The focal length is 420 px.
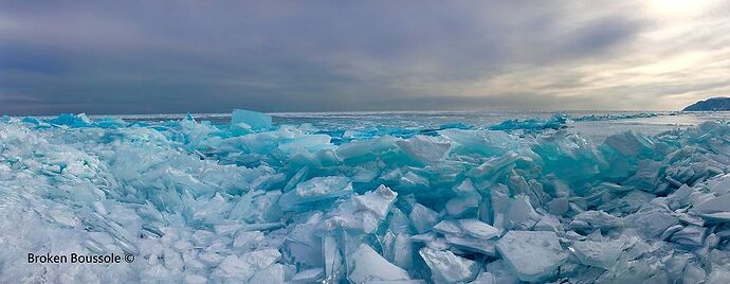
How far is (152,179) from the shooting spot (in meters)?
4.60

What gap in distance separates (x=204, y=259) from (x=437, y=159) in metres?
2.18

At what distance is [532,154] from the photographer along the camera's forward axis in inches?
164

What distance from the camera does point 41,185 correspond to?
392cm

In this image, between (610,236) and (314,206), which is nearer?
(610,236)

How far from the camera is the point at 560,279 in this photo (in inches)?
104

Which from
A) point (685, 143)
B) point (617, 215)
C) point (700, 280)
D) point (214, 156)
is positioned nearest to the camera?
point (700, 280)

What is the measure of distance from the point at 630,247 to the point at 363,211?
1830mm

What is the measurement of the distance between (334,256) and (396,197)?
81 centimetres

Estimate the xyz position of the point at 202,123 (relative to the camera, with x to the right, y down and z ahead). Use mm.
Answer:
(-4117, -469, 10734)

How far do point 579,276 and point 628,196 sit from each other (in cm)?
169

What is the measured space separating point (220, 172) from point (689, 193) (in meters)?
4.72

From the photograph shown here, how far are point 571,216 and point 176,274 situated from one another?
311cm

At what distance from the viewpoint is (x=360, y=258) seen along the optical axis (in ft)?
9.43

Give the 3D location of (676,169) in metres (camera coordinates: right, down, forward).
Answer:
(3.00, 0.26, 4.08)

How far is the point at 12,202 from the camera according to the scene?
11.0ft

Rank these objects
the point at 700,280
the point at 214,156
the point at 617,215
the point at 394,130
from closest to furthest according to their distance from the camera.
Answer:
the point at 700,280 < the point at 617,215 < the point at 214,156 < the point at 394,130

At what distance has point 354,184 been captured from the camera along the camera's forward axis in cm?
411

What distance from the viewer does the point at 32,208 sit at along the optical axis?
11.1 feet

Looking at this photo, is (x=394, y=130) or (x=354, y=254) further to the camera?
(x=394, y=130)

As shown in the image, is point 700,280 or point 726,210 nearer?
point 700,280

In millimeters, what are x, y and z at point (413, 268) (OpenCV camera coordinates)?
(340, 894, 2994)

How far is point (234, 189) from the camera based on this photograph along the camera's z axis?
15.6 feet
